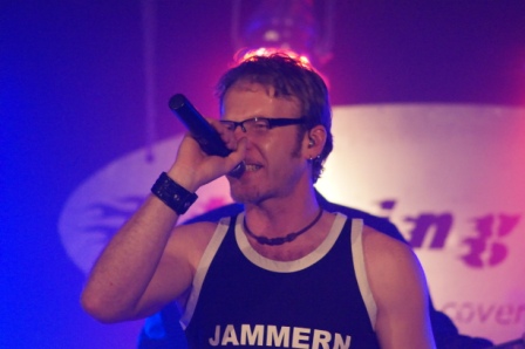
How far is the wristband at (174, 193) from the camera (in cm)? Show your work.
Opposite edges: (155, 181), (190, 206)
Physical size ≈ 7.0 cm
Apparent size = √((190 - 155)² + (206 - 181)²) = 43 px
Focal length ≈ 4540 px
Distance from the camera = focal length · physical size / apparent size = 4540 · 7.0 / 43 = 739.1 cm
